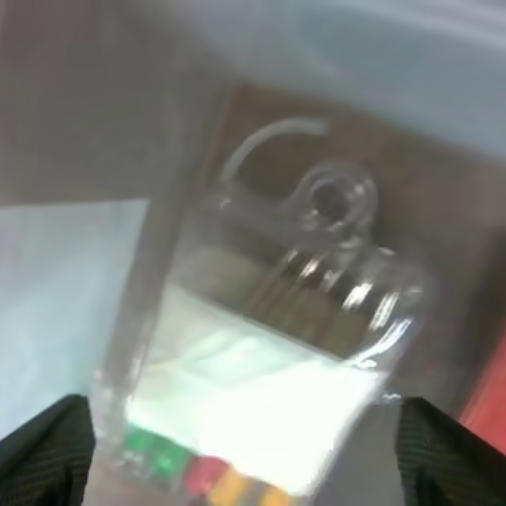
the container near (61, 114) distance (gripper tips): 0.141 metres
